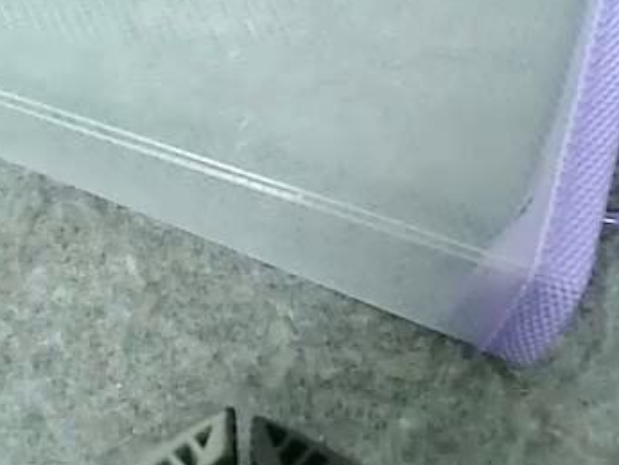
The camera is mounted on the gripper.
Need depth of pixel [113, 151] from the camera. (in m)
0.170 metres
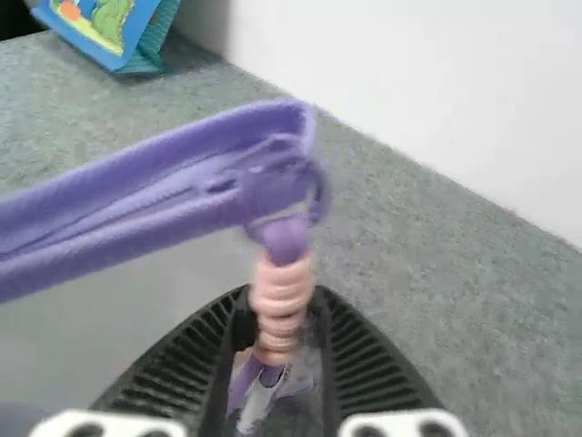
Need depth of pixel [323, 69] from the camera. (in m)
0.525 metres
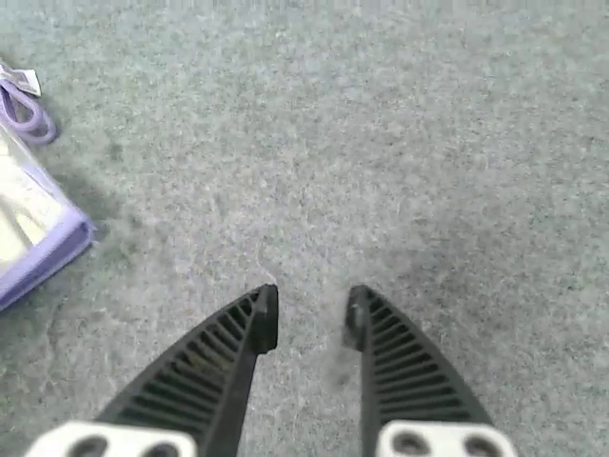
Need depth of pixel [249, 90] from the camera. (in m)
0.355 metres
